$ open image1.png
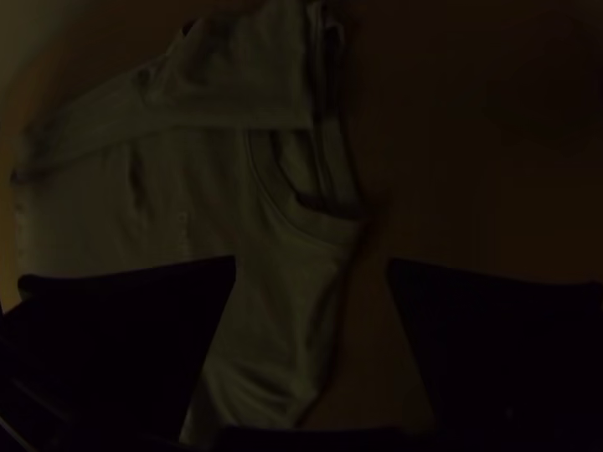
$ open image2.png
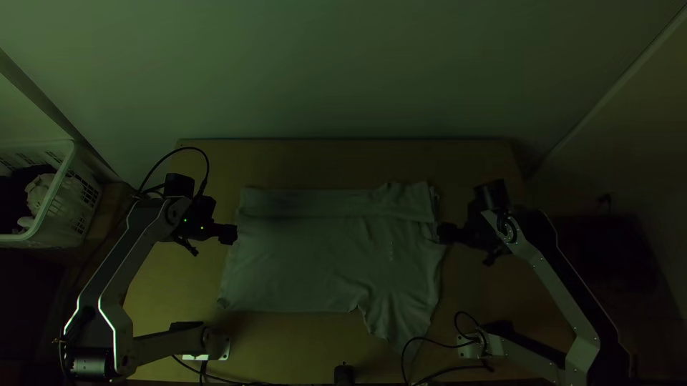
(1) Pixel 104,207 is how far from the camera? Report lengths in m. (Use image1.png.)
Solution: 0.286
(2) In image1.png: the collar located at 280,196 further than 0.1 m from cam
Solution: yes
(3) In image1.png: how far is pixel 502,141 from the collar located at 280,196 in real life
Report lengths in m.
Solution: 0.199
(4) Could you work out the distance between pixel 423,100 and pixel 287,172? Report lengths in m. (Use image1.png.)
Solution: 0.130
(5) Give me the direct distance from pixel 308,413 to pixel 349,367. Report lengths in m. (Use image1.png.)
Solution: 0.070
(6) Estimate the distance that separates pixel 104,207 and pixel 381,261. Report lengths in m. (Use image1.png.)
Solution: 0.309
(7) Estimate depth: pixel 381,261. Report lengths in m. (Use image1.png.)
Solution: 0.221
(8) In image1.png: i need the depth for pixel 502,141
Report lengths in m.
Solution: 0.194
